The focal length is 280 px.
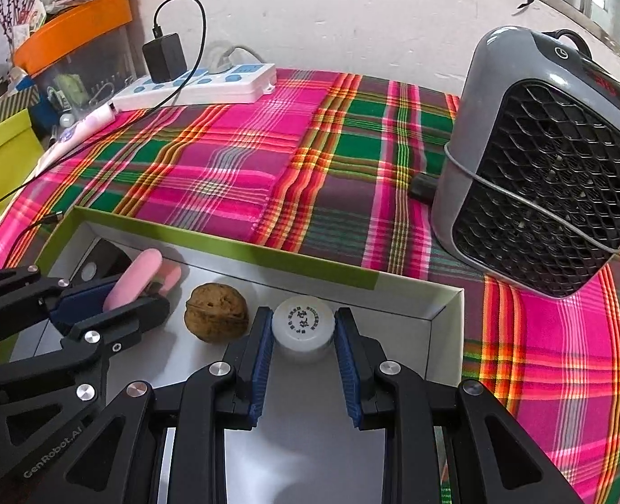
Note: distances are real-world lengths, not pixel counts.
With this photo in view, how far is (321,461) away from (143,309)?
0.105 m

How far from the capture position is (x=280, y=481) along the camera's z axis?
3.50 inches

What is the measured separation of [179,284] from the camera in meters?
0.142

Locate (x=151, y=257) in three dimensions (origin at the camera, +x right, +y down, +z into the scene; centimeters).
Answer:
(-7.8, 0.3, 12.2)

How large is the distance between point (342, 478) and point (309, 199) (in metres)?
0.159

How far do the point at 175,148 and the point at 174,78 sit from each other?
0.160m

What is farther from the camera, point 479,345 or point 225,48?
point 225,48

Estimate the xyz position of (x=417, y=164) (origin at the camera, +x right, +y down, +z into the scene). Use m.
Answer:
(0.085, -0.069, 0.200)

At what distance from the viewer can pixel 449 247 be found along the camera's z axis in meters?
0.139

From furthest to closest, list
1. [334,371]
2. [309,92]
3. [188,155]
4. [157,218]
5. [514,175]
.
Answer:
[309,92], [188,155], [157,218], [334,371], [514,175]

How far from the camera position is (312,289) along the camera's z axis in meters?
0.131

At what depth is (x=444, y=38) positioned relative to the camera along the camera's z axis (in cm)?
26.8

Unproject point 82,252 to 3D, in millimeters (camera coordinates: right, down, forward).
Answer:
(-166, 1, 153)

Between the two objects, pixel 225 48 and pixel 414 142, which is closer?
pixel 414 142

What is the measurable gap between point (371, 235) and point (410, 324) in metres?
0.058

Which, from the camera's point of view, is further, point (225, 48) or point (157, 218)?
point (225, 48)

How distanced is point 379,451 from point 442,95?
370 mm

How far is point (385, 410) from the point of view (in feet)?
0.218

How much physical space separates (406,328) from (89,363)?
0.139 meters

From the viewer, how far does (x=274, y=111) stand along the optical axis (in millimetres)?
254

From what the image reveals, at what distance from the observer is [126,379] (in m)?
0.112

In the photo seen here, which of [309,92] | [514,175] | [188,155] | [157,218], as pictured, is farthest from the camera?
[309,92]

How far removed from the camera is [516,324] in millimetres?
121
